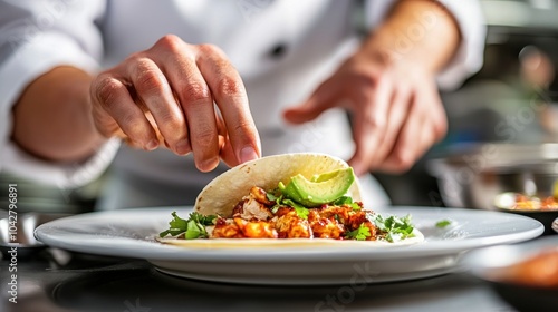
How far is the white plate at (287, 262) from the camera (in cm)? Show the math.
Opposite edges: (35, 233), (543, 233)
Physical size ≈ 22.3 cm
Size in pixels = 543 - 35 = 508 px
Focal length ≈ 940 px
Distance from the camera = focal length * physical size / size in pixels = 940 * 22.3 / 508 = 41.3 cm
